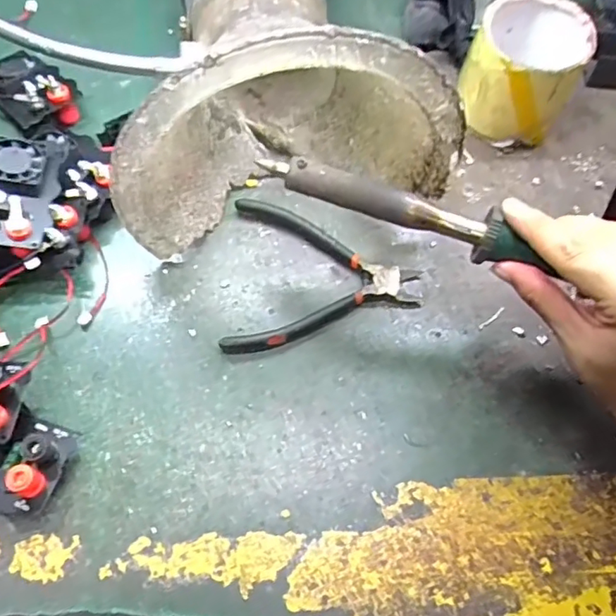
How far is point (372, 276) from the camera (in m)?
0.40
